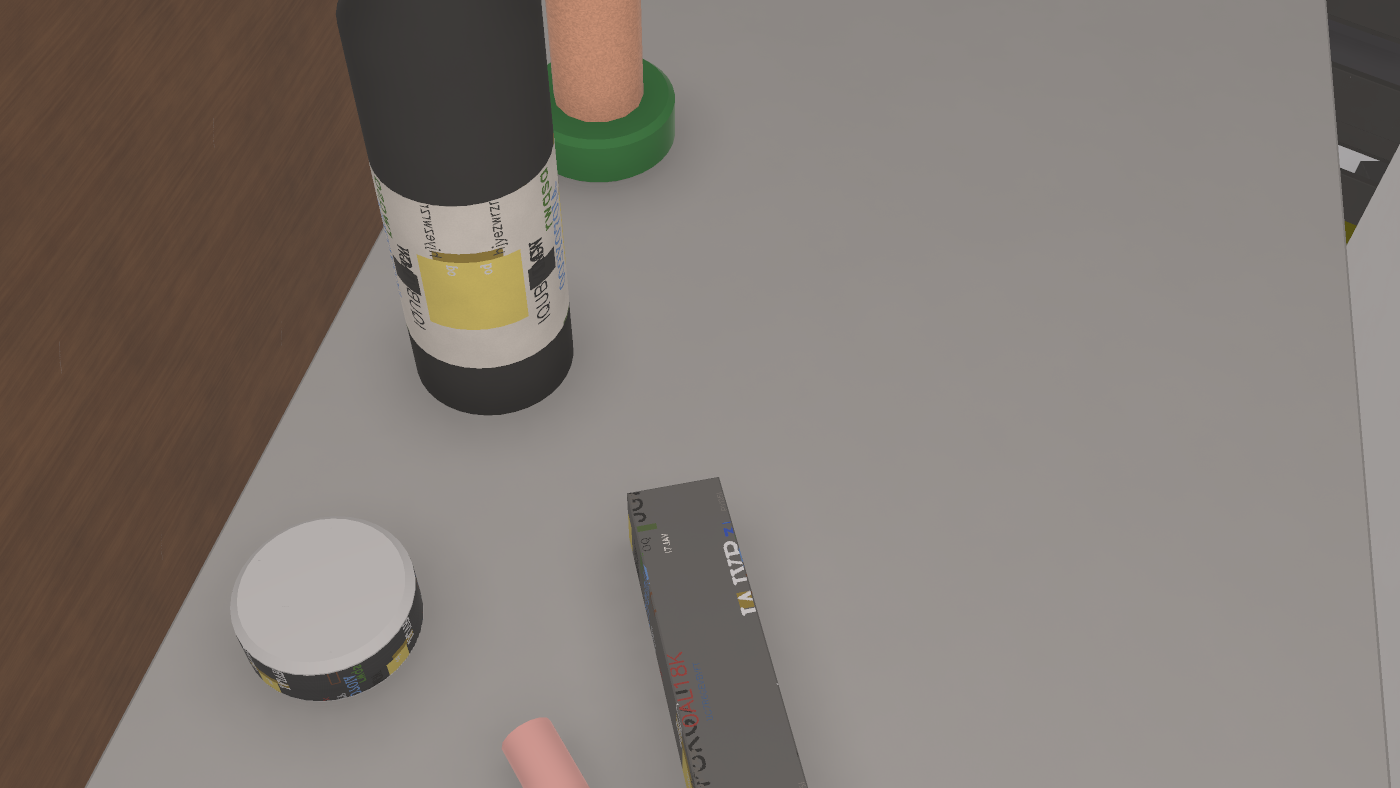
Q: What depth does the camera see the can located at [327, 608] at (inches)? Round it.
A: About 25 inches.
Q: Give an estimate of the distance between the can located at [327, 608] and the spot at pixel [679, 606]. In inches, please. Round it.
A: About 6 inches.
Q: Determine the distance from the spot at pixel [1330, 207] to the spot at pixel [605, 53]. In inches, please. Round it.
A: About 18 inches.
Q: Say the depth of the spot at pixel [113, 772]. In inches, please. Round it.
A: About 25 inches.
Q: Determine whether the spot at pixel [605, 53] is located at a distance greater than 20 inches from the camera. Answer yes or no.
A: Yes.
Q: At what distance from the camera does the spot at pixel [302, 661] appear (inches)? Round it.
A: About 25 inches.
Q: Say the depth of the spot at pixel [679, 606]. In inches, please. Round it.
A: About 25 inches.
